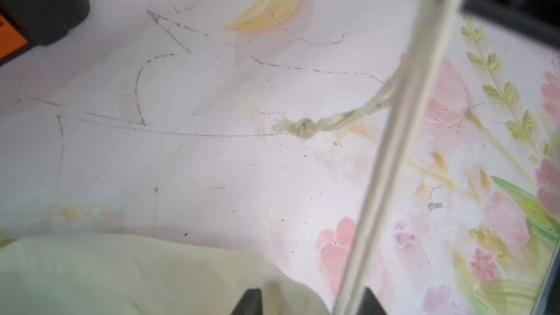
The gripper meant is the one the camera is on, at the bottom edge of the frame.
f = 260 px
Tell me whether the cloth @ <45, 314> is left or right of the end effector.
Left.

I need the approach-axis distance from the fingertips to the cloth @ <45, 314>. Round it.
0.04 m.

